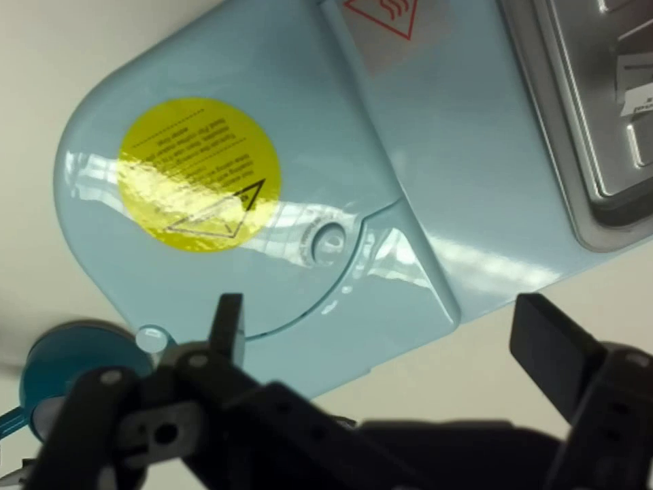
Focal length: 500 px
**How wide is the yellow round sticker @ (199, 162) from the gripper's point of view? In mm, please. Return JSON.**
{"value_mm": 64}

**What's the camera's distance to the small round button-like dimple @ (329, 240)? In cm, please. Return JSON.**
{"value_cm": 21.2}

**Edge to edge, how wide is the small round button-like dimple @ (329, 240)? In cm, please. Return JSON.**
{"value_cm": 1.4}

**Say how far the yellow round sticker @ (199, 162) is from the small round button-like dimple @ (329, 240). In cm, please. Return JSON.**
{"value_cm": 6.3}

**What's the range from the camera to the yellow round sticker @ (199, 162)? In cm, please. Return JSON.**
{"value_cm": 19.5}

